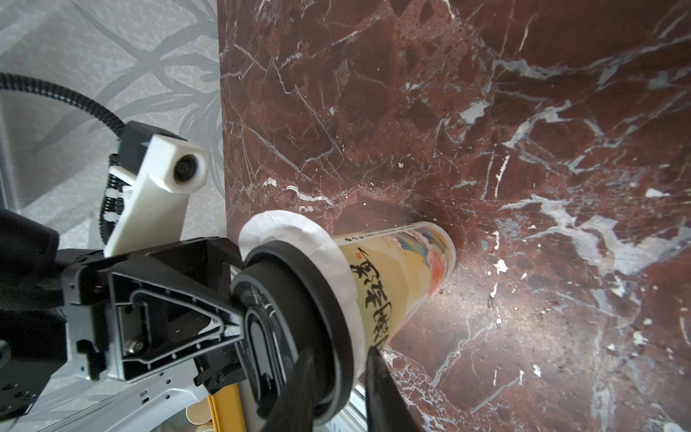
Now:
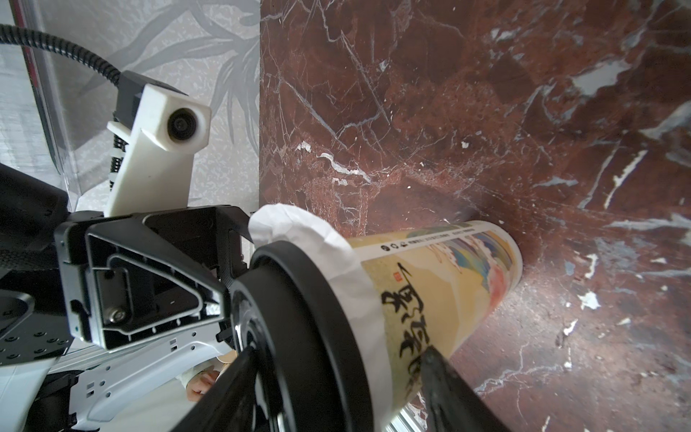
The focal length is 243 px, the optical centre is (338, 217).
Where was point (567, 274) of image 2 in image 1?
[484, 250]
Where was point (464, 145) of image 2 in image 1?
[400, 165]
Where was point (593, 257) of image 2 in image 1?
[496, 233]
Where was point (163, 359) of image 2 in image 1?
[134, 416]
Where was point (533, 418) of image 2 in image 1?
[485, 376]
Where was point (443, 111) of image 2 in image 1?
[382, 141]
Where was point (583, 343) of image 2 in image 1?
[504, 300]
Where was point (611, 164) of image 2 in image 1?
[492, 167]
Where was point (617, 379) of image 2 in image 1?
[529, 322]
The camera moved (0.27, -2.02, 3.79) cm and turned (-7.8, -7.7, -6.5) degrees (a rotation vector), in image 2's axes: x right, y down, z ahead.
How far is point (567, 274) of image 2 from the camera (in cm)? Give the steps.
Same point in image 1: (484, 250)
Lens distortion: small
With the camera's turn undone = (484, 250) rotated by (7.8, 7.7, 6.5) degrees = (527, 238)
Disparity in x = 527 - 567 = -40 px
Pixels from centre = 527 - 338 = 189 px
Depth = (focal length * move right - pixels from centre * move ahead) / disparity = (243 * 0.27 - 189 * 3.79) / (-40) = (65.61 - 716.31) / (-40) = -650.7 / (-40) = 16.3 cm
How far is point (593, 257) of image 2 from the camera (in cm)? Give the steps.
Same point in image 1: (496, 233)
Lens distortion: small
With the camera's turn undone = (496, 233) rotated by (7.8, 7.7, 6.5) degrees = (545, 221)
Disparity in x = 545 - 593 = -48 px
Pixels from centre = 545 - 338 = 207 px
Depth = (focal length * move right - pixels from centre * move ahead) / disparity = (243 * 0.27 - 207 * 3.79) / (-48) = (65.61 - 784.53) / (-48) = -718.92 / (-48) = 15.0 cm
